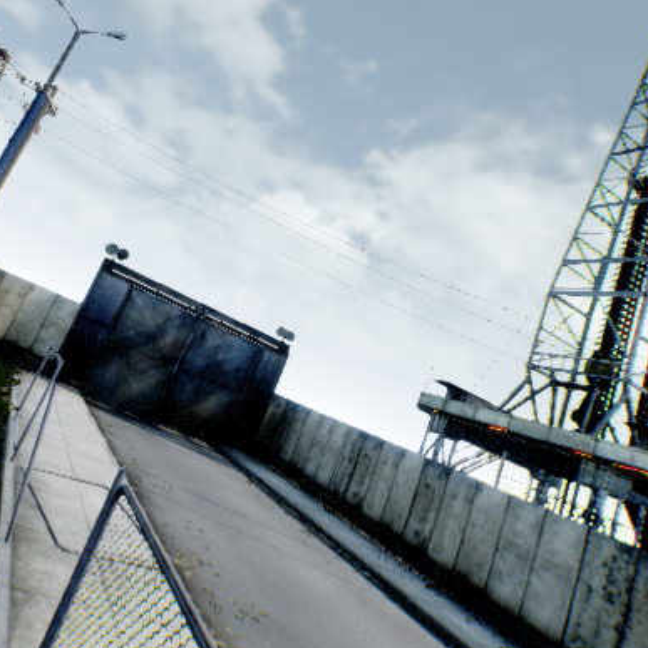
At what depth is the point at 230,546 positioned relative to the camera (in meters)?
12.9

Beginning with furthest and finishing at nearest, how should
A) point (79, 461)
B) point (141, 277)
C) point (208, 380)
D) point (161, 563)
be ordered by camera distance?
point (208, 380), point (141, 277), point (79, 461), point (161, 563)

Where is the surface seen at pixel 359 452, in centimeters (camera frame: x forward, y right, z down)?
(2381, 128, 526)

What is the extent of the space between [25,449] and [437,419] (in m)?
25.5

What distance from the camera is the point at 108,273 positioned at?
2471 centimetres

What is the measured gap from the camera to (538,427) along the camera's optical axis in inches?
1100

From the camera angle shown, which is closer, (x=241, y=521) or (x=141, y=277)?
(x=241, y=521)

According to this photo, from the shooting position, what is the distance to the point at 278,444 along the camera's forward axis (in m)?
29.1

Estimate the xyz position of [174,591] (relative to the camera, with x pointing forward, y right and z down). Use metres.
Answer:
(2.97, -0.81, 1.39)

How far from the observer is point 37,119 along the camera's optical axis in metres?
16.0

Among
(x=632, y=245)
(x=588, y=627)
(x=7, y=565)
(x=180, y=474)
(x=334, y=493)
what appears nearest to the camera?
(x=7, y=565)

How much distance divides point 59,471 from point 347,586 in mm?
7513

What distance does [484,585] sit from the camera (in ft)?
56.6

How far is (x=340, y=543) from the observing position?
18.1 metres

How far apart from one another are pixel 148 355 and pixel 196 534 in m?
15.1

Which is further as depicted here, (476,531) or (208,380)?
(208,380)

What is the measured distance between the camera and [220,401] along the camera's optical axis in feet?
92.6

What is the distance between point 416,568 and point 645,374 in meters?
20.5

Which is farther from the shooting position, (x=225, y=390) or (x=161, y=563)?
(x=225, y=390)

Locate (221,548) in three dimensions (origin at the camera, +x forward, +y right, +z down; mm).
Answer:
(12520, -2373, 4917)

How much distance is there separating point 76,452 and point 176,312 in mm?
13705

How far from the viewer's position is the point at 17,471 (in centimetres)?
1035

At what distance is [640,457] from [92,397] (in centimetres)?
2346
